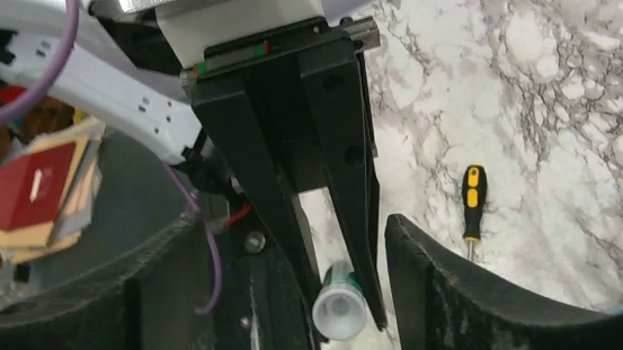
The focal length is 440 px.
required lateral move for the yellow-and-black screwdriver at (x=474, y=187): right
end effector tip to the small white cylindrical cap at (x=339, y=305) distance: 4.0 cm
jaw tips to the yellow-and-black screwdriver at (x=474, y=187) forward along the approach axis: 20.0 cm
